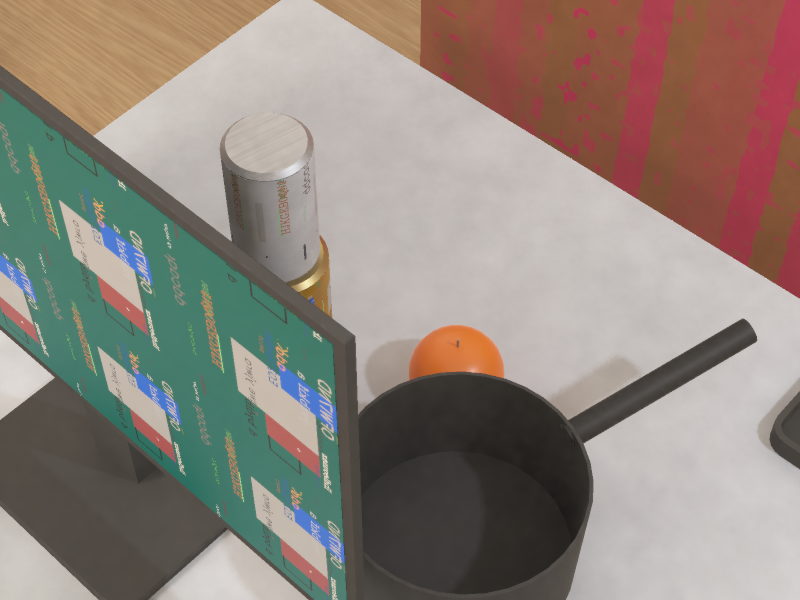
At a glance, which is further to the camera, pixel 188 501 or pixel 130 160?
pixel 130 160

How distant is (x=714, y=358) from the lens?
121.4cm

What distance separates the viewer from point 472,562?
124.8 cm

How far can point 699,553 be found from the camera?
1258mm

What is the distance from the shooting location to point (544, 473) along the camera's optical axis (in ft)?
4.188

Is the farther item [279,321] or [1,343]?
[1,343]

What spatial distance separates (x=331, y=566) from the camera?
1.033 metres

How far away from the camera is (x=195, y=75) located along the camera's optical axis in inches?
62.90

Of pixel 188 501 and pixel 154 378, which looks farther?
pixel 188 501

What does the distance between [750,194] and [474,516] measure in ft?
2.092

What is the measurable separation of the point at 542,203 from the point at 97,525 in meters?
0.531

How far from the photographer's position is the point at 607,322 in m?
1.403

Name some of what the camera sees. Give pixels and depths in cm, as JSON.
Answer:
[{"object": "can", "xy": [272, 192], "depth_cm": 106.4}]

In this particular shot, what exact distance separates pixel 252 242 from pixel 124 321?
0.126 m

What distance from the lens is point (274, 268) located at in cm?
113.0

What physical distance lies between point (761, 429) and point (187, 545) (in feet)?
1.650

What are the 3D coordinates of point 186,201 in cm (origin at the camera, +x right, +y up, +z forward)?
(-20.8, 9.6, 149.1)

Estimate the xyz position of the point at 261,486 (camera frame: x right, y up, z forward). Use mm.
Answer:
(-94, -126, 1035)
